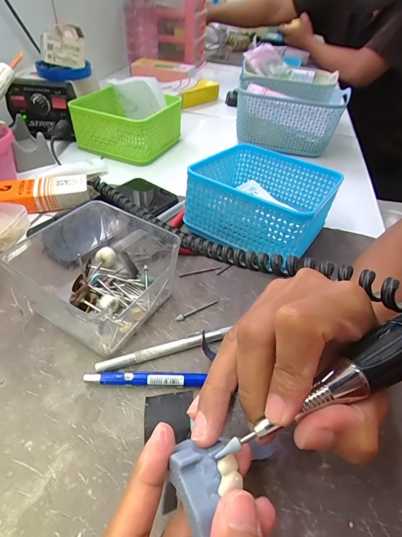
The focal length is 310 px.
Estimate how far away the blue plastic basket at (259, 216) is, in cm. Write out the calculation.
Edges: (187, 174), (327, 216)
Actual size: about 15.8 cm
Apparent size = sqrt((327 - 187)^2 + (216 - 174)^2) = 146 px
Distance = focal length * actual size / apparent size = 310 * 15.8 / 146 = 33.5 cm
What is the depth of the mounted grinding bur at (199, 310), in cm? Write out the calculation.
Edges: (175, 320), (218, 302)
Actual size: about 4.0 cm
Apparent size = sqrt((218 - 175)^2 + (320 - 302)^2) = 47 px
Distance = focal length * actual size / apparent size = 310 * 4.0 / 47 = 26.4 cm
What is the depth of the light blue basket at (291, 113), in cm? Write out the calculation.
Edges: (237, 89), (342, 115)
Actual size: about 18.4 cm
Apparent size = sqrt((342 - 237)^2 + (115 - 89)^2) = 108 px
Distance = focal length * actual size / apparent size = 310 * 18.4 / 108 = 52.8 cm
